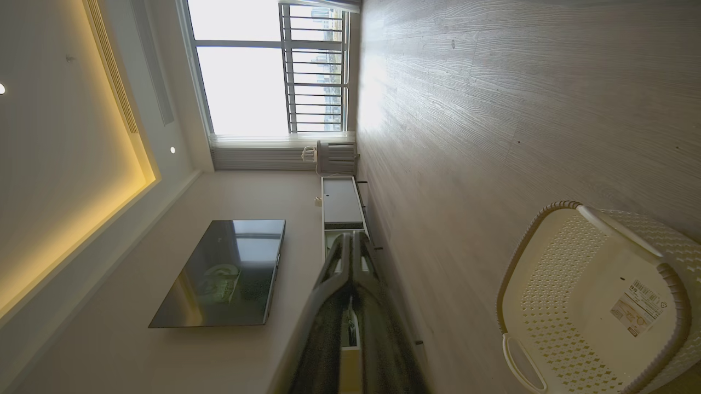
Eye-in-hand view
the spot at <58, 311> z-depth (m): 1.99
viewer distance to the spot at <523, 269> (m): 0.46
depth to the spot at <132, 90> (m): 2.89
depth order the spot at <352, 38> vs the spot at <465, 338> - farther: spot at <352, 38>
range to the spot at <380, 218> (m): 2.38
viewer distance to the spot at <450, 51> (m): 1.01
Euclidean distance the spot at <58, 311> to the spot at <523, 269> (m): 3.09
